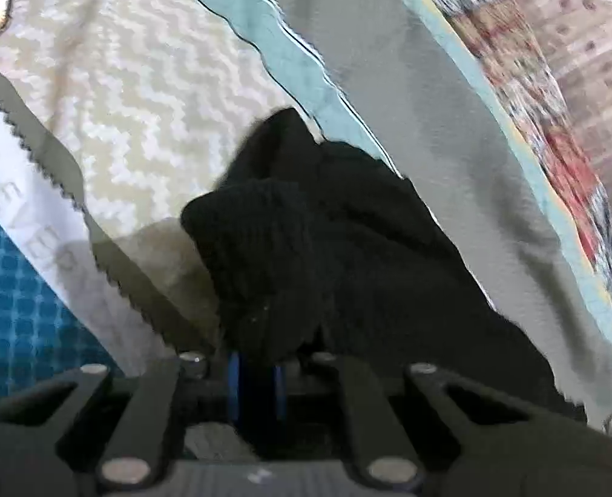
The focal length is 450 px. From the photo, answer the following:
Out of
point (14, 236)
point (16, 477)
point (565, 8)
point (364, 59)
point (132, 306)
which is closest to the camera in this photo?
point (16, 477)

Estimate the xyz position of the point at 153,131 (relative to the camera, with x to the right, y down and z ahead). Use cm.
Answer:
(-10.3, -8.0, 29.0)

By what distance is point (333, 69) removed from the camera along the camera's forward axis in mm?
501

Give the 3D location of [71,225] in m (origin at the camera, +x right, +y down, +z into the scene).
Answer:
(-0.121, -0.011, 0.213)

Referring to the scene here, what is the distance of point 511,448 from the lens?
0.064 metres

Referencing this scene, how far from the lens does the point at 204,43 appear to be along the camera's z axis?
0.372 m

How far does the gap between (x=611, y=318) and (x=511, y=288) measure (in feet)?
1.210

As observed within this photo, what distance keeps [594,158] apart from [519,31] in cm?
62.2

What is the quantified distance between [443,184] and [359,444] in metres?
0.566

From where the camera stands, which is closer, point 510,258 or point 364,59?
point 364,59

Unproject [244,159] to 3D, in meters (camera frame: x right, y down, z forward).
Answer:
(-0.046, -0.067, 0.336)

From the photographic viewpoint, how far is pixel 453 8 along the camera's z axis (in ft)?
2.458

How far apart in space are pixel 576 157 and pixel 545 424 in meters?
1.185

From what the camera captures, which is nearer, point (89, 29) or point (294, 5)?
point (89, 29)

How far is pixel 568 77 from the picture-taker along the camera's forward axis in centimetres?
111.7

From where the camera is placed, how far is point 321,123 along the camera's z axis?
1.462 ft

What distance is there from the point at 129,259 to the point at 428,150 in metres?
0.461

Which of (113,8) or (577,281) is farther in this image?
(577,281)

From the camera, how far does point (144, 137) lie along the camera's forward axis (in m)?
0.284

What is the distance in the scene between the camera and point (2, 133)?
20.7 cm

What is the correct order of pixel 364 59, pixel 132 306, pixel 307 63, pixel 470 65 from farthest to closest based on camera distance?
pixel 470 65 > pixel 364 59 > pixel 307 63 > pixel 132 306

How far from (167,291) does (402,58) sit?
484 mm

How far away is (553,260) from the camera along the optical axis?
0.683 metres
